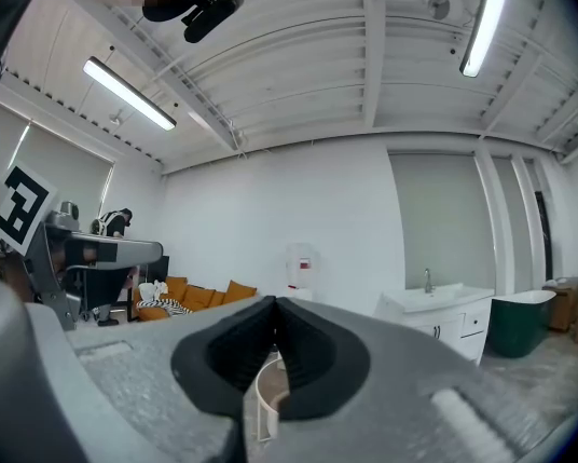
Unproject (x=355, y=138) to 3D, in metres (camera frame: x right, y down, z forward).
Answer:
(0.918, -1.225, 1.928)

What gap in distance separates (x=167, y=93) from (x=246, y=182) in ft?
4.943

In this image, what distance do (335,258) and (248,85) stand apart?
6.932 ft

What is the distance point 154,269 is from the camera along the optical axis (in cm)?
213.0

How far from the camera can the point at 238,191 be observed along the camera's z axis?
2.242 meters

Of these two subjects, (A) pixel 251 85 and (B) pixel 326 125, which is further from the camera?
(B) pixel 326 125

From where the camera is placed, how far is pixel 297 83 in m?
1.318

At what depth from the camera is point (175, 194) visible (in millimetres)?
2634

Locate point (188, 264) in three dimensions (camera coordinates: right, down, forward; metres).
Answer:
(-1.556, 0.552, 2.258)

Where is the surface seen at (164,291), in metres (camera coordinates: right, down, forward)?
(-1.796, 0.935, 1.954)

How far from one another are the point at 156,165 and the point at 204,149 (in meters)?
1.278

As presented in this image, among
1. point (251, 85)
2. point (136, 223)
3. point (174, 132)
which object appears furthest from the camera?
point (136, 223)

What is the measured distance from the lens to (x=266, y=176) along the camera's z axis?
2.162 meters

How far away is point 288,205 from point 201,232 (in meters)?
1.415

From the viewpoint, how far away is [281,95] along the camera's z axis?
146.9cm

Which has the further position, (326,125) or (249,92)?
(326,125)

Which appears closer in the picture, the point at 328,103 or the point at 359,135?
the point at 328,103

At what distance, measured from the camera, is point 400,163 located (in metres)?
1.872

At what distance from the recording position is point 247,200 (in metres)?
2.176

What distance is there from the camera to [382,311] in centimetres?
154.4

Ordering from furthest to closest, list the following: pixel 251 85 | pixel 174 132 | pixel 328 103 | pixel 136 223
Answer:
pixel 136 223
pixel 174 132
pixel 328 103
pixel 251 85

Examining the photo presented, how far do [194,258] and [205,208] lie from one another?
795 mm

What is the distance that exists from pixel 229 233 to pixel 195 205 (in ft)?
2.945
